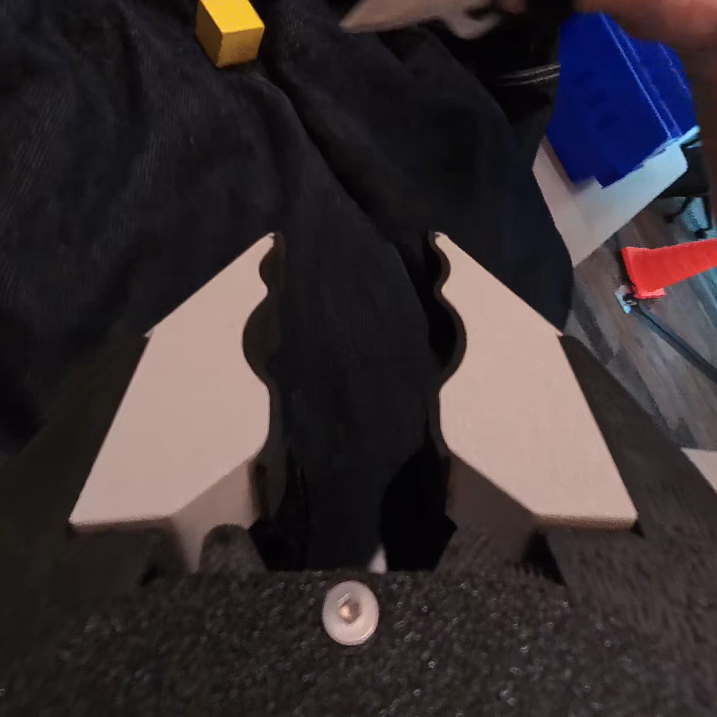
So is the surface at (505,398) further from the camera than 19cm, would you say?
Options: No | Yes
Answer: No
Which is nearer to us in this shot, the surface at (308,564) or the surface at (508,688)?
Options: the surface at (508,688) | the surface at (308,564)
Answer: the surface at (508,688)
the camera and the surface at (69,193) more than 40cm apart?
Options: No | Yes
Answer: No
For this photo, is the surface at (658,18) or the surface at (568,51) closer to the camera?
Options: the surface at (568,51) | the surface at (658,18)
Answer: the surface at (658,18)
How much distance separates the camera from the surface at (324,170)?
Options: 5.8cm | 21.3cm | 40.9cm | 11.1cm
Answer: 21.3cm
